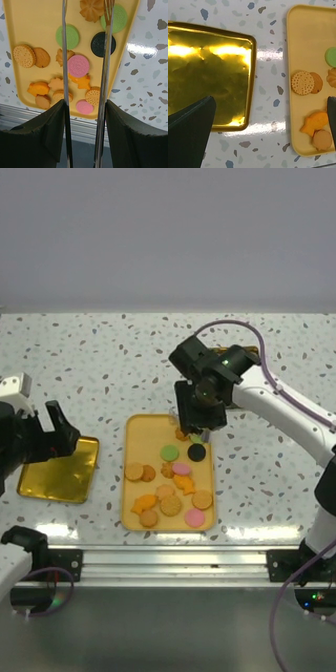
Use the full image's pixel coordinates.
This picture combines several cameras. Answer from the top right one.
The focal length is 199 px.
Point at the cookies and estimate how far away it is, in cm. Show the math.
Position in the image: (335, 56)
Opposite edges: (334, 47), (334, 67)
Size in the image = 67 - 47 = 20 px
Real size ~ 4.5 cm
Distance from the camera = focal length * real size / size in the image = 199 * 4.5 / 20 = 44.8 cm
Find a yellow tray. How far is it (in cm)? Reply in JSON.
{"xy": [309, 39], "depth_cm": 42.0}
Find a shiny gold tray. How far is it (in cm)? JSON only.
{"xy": [196, 75], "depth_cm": 34.1}
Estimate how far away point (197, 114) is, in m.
0.114
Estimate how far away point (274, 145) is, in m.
0.377
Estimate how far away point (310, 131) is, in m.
0.390
